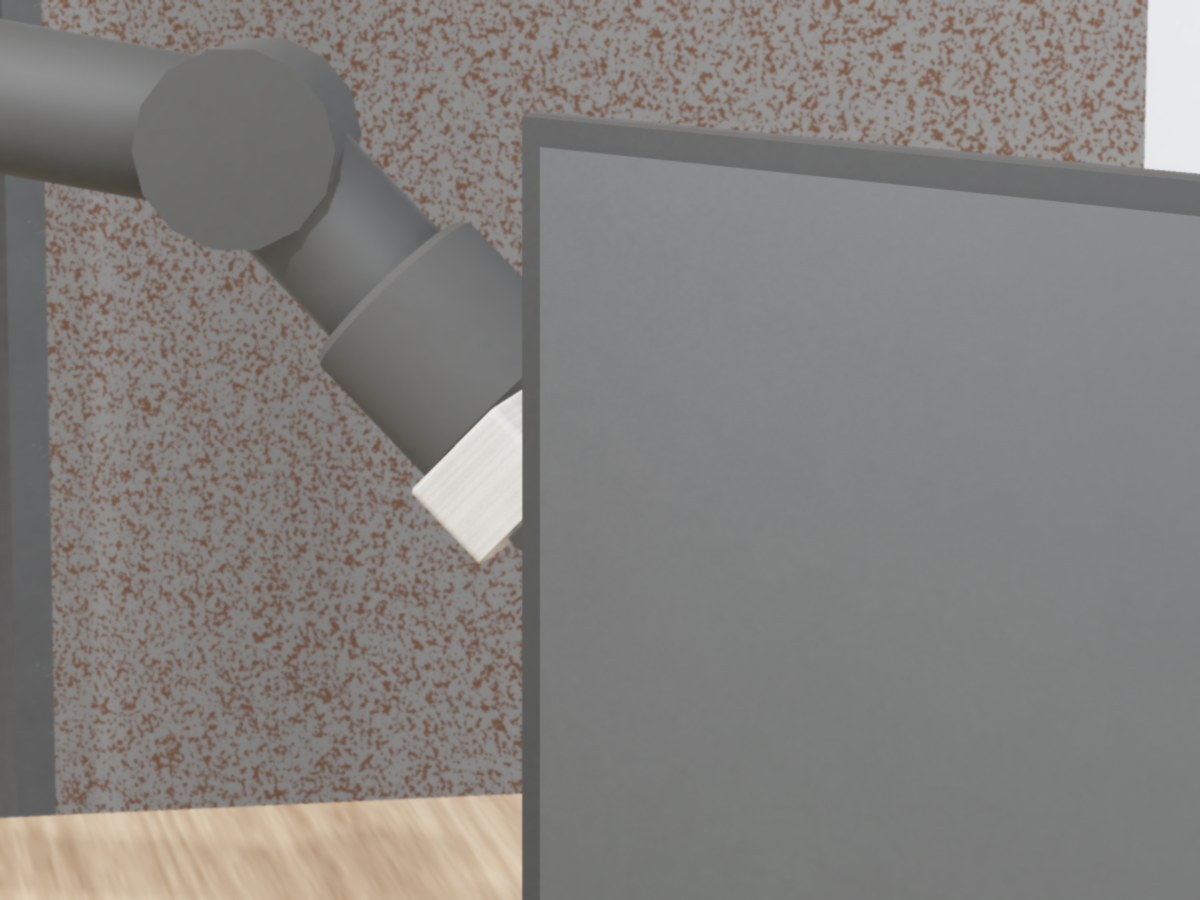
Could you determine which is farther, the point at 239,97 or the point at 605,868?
the point at 239,97

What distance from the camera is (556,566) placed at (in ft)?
3.726

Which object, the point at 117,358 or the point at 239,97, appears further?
the point at 117,358

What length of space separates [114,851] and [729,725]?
92.5cm

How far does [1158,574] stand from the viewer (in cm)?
95.1

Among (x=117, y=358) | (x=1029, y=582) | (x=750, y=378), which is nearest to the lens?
(x=1029, y=582)

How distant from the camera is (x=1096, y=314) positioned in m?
0.959

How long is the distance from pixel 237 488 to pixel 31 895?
7.772 ft

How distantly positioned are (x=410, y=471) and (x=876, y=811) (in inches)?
122.26

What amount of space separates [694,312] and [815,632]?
93mm

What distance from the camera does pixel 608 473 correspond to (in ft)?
3.652

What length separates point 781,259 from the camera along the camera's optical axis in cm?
104.7

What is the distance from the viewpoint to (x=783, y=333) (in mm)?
1049

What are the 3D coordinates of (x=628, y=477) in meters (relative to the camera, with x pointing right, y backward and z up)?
(0.008, -1.106, -0.007)

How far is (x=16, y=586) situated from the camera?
11.358ft

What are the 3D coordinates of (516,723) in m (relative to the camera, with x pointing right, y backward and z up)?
(-0.085, -4.109, -0.277)

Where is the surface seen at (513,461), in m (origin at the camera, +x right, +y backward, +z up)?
(-0.028, -1.323, -0.004)

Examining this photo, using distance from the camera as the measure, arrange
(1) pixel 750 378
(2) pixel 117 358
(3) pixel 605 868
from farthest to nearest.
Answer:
(2) pixel 117 358
(3) pixel 605 868
(1) pixel 750 378

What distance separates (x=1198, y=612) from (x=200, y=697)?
3.410 meters

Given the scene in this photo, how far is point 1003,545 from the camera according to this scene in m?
0.991

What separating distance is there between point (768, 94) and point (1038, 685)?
2919 millimetres

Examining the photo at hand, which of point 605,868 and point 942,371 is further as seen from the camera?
point 605,868

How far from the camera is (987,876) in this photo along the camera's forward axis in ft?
3.303
